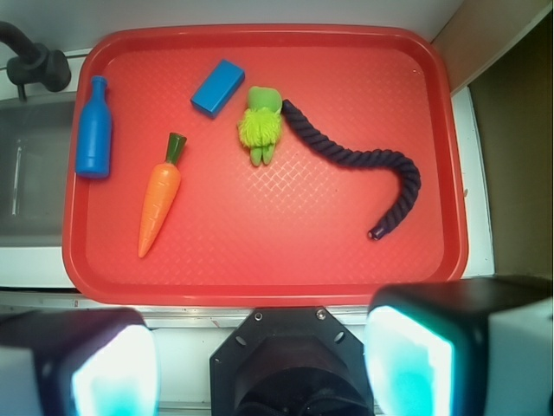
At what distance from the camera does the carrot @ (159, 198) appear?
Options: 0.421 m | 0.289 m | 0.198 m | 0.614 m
0.289 m
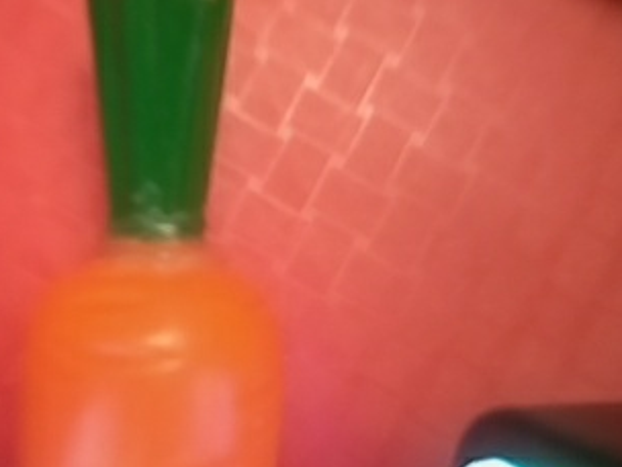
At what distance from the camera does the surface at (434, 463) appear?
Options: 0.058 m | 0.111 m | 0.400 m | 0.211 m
0.111 m
